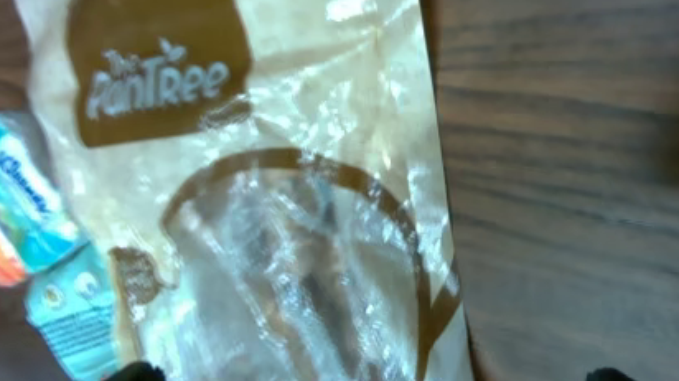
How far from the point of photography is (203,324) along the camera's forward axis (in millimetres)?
180

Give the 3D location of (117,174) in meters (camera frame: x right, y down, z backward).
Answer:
(-0.067, -0.005, -0.168)

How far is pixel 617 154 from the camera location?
0.365 feet

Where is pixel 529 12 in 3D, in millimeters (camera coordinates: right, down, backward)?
(40, -37, -110)

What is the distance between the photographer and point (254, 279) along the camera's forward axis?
0.523ft

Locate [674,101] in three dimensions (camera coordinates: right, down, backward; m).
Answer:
(0.067, -0.018, -0.100)

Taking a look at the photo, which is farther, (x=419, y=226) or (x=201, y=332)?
(x=201, y=332)

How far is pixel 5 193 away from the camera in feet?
0.765

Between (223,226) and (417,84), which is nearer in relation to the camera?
(417,84)

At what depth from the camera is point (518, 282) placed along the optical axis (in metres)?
0.140

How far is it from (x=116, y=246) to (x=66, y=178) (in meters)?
0.030

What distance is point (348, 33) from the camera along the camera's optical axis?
12.3cm

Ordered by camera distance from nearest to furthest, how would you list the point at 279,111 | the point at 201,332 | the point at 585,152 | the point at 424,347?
1. the point at 585,152
2. the point at 279,111
3. the point at 424,347
4. the point at 201,332

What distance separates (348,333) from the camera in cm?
15.9

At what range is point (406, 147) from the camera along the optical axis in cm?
13.6

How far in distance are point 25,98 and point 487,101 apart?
216mm

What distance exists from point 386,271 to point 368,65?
2.33 inches

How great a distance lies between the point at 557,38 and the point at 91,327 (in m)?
0.227

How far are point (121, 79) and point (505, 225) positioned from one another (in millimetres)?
114

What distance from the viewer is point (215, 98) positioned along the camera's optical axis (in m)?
0.141

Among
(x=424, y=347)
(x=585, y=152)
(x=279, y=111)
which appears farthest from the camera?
(x=424, y=347)

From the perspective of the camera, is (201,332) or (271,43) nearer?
(271,43)

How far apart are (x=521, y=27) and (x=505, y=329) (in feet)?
0.277
